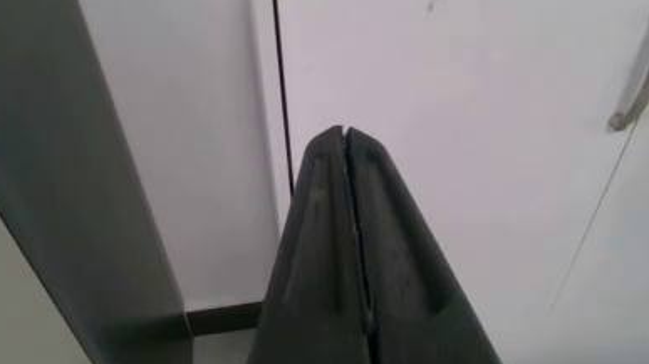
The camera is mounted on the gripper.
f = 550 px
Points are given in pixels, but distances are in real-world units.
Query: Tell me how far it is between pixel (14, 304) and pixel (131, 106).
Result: 21.6cm.
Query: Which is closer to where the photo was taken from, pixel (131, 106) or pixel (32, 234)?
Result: Pixel (32, 234).
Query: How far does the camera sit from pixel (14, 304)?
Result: 33.3cm.
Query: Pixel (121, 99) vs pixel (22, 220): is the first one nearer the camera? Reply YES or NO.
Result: NO.
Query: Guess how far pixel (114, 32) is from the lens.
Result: 43.8cm.
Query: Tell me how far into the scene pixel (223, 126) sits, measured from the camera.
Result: 52.2cm.
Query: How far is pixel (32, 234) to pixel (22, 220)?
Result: 1.2cm.
